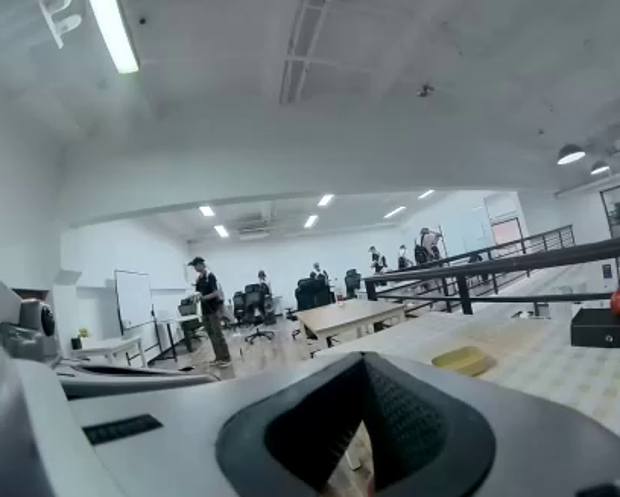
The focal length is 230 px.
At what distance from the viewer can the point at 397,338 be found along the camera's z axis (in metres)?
1.03

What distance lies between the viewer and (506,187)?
3336mm

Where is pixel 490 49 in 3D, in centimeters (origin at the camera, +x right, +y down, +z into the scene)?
(215.3, -261.8, 175.5)

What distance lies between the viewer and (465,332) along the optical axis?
81.9cm

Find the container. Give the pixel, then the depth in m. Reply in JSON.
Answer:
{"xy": [462, 359], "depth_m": 0.603}

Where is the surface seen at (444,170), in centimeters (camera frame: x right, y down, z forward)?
(206.1, -123.1, 305.8)

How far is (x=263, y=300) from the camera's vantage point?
16.223 feet

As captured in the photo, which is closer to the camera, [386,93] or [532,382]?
[532,382]

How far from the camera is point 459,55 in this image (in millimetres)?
1978

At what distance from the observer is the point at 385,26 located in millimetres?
1796

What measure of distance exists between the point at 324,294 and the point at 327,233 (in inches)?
111.72

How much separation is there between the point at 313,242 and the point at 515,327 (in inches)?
221.94

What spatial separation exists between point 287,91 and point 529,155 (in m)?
5.26

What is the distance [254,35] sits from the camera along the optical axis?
185.1 centimetres

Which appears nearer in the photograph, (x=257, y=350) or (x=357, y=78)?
(x=357, y=78)

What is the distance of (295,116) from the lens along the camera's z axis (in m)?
2.76

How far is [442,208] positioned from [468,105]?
273.3cm

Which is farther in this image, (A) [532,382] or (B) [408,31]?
(B) [408,31]
